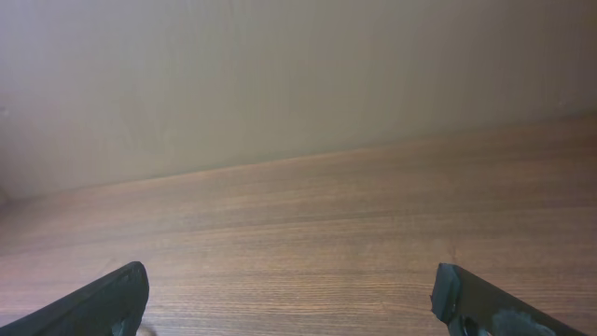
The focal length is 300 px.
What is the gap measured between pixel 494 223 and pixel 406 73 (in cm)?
31.1

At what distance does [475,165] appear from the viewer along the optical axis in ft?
1.514

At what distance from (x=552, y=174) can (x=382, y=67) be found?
0.305 metres

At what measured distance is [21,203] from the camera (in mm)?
826

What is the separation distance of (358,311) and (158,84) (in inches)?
23.15

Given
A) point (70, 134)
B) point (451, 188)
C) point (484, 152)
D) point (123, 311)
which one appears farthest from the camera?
point (70, 134)

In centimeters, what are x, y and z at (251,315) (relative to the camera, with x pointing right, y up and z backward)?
(-4.6, -15.4, -31.2)

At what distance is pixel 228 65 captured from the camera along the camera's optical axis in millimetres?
597

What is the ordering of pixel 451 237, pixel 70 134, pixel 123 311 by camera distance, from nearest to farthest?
1. pixel 123 311
2. pixel 451 237
3. pixel 70 134

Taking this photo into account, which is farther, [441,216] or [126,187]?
[126,187]

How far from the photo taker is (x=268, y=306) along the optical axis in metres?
0.318

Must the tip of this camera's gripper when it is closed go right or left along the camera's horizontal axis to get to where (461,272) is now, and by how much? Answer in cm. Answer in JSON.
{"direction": "right", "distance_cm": 4.7}

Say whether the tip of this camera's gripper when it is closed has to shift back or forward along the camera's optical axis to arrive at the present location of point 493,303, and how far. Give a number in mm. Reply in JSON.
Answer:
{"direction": "back", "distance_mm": 25}

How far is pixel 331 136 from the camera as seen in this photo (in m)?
0.630

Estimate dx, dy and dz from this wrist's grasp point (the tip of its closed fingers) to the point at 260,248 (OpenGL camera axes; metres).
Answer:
(-0.046, -0.075, -0.312)

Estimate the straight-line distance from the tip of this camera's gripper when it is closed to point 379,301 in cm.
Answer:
23.4

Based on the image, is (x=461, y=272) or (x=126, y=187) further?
(x=126, y=187)

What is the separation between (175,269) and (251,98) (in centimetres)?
35.8

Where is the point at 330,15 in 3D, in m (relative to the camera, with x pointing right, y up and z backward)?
(0.061, 0.265, -0.525)

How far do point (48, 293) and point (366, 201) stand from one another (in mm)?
476

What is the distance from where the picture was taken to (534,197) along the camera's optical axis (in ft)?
1.210

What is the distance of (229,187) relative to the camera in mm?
600

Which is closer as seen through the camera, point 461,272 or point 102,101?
point 461,272

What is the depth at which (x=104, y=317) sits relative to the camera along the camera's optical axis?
0.243 ft

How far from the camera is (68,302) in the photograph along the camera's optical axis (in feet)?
0.214

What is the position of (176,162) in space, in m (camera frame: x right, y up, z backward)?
(-0.286, 0.010, -0.728)

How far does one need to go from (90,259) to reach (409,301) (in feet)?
1.581
